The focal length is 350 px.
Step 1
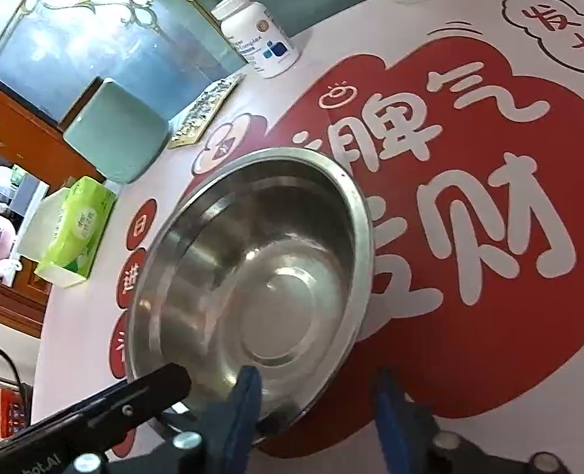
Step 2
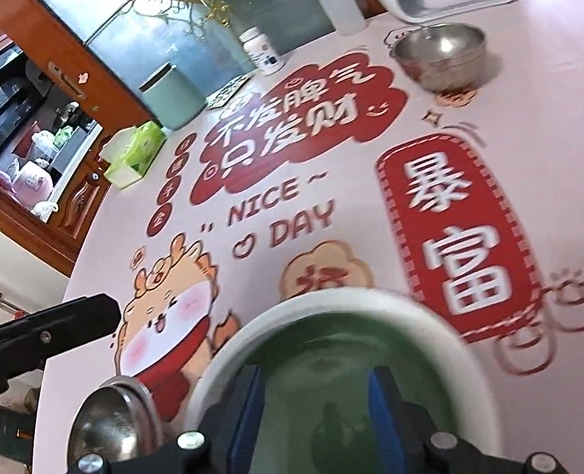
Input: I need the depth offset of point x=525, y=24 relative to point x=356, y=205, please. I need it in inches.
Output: Point x=525, y=24 is farther by 2.1 inches.
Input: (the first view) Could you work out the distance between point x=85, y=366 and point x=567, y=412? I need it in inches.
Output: Around 15.6 inches, point to point.
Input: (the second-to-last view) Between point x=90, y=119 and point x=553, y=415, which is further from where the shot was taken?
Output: Point x=90, y=119 is farther.
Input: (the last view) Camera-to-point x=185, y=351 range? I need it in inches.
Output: It's roughly 12.3 inches from the lens.
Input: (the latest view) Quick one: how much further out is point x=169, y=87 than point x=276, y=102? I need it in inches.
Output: 4.8 inches more distance.
